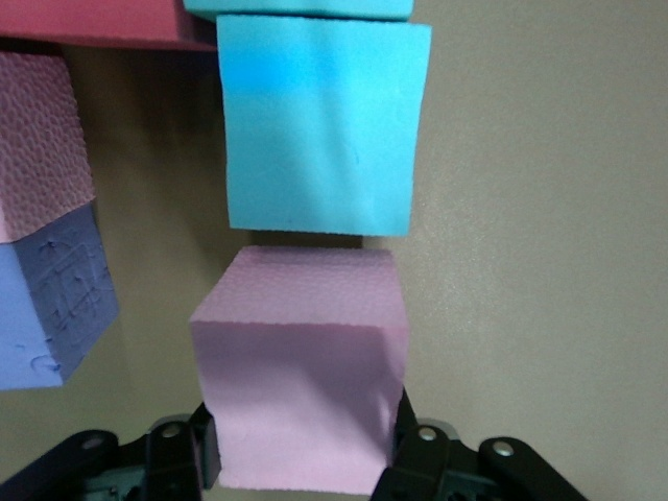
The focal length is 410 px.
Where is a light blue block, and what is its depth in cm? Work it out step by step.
Pixel: (324, 94)
Endpoints: (225, 121), (416, 130)
Size in the image = √((416 - 225)² + (130 - 121)²) = 191 px
Real size ≈ 5.6 cm
Distance = focal length × real size / size in the image = 410 × 5.6 / 191 = 12.0 cm
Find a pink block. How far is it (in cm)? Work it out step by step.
Pixel: (300, 331)
Endpoints: (198, 363), (403, 373)
Size in the image = √((403 - 198)² + (373 - 363)²) = 205 px
Real size ≈ 5.8 cm
Distance = focal length × real size / size in the image = 410 × 5.8 / 205 = 11.6 cm
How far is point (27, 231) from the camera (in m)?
0.142
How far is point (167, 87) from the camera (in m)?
0.168
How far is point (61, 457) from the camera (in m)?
0.100
